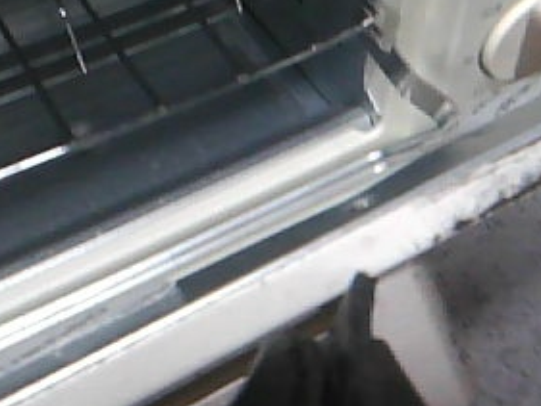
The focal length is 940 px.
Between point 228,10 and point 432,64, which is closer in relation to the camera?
point 432,64

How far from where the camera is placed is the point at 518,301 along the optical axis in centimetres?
31.1

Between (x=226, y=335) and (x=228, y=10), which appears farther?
(x=228, y=10)

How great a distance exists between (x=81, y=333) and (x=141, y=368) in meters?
0.014

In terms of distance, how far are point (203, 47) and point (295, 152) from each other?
77mm

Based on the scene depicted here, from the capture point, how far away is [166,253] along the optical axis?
0.872 ft

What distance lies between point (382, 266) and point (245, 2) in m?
0.212

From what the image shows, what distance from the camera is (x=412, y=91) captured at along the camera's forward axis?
279mm

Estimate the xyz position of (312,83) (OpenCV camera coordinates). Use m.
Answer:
(0.015, -0.042, 0.330)

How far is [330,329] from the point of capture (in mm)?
142

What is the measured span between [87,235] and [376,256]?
5.31 inches

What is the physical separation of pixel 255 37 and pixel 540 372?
15.6 cm

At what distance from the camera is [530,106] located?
0.173m

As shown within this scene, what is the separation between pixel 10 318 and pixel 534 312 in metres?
0.164

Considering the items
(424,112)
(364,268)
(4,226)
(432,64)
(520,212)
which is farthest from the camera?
(520,212)

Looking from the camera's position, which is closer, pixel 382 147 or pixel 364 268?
pixel 364 268

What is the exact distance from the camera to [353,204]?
16.4 cm

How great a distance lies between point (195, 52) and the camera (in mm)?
347

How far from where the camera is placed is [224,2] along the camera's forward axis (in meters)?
0.353

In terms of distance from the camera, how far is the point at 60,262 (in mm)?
267

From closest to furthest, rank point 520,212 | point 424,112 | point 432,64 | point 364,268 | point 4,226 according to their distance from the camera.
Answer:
point 364,268 → point 432,64 → point 424,112 → point 4,226 → point 520,212

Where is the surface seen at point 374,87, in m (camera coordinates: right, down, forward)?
(0.032, -0.036, 0.293)

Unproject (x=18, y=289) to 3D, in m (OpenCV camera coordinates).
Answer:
(-0.068, 0.023, 0.262)
